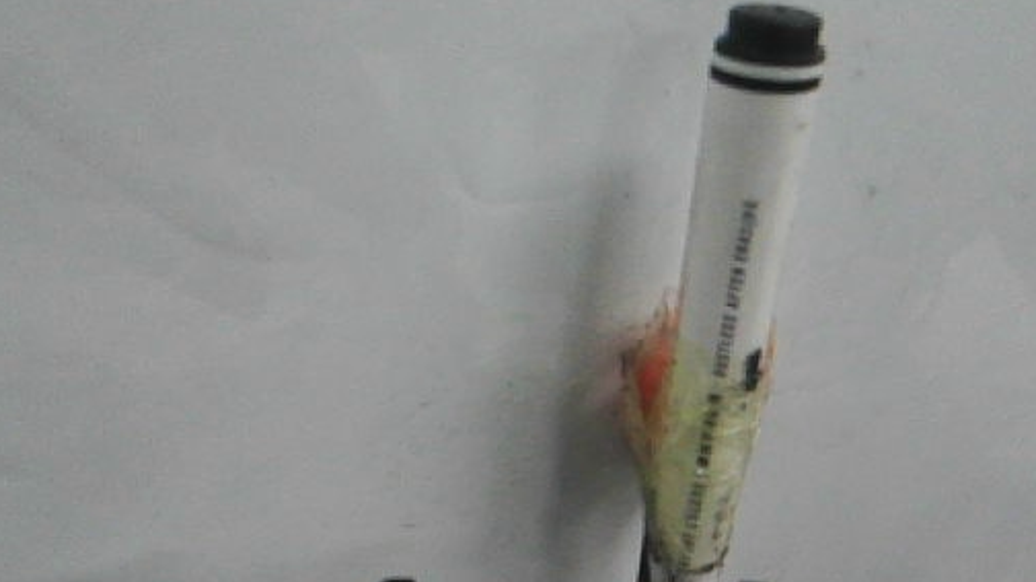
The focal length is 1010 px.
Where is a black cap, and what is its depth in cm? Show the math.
Pixel: (765, 33)
Edge pixels: (722, 34), (819, 34)
Apparent size = 819 - 722 = 97 px
Physical size ≈ 1.2 cm
Depth = focal length × physical size / apparent size = 1010 × 1.2 / 97 = 12.5 cm
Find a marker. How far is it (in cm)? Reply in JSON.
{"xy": [699, 365], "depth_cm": 14.7}
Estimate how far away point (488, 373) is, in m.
0.152
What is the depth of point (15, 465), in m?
0.130
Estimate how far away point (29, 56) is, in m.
0.107
